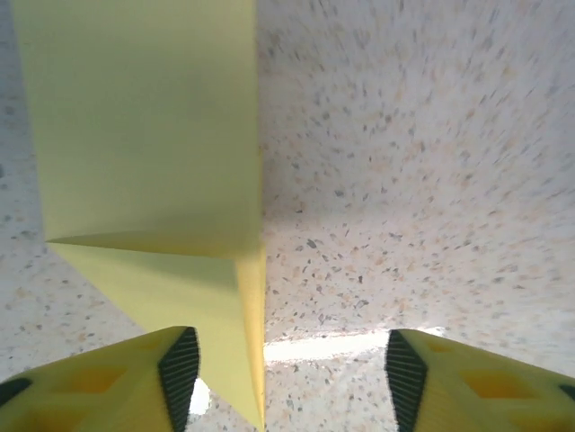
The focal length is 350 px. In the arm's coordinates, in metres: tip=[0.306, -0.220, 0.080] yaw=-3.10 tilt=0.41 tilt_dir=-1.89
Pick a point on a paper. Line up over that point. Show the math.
Paper: pixel (142, 85)
Going straight down, the gripper lands at: (270, 276)
Error right in the picture ≈ -0.054 m
Error up in the picture ≈ 0.082 m
Picture right, in the arm's axes = (cos(yaw), sin(yaw)) = (cos(-3.10), sin(-3.10)) = (-0.999, -0.042)
Picture up, in the arm's axes = (-sin(yaw), cos(yaw)) = (0.042, -0.999)
Move = error right × picture right + error up × picture up = -0.054 × (-0.999, -0.042) + 0.082 × (0.042, -0.999) = (0.057, -0.080) m
Target = tip + move = (0.306, -0.220) + (0.057, -0.080) = (0.363, -0.300) m
Distance to move = √(0.057² + (-0.080)²) = 0.098 m
Lined up before the move (within 0.02 m)? 0.098 ≥ 0.02, so no
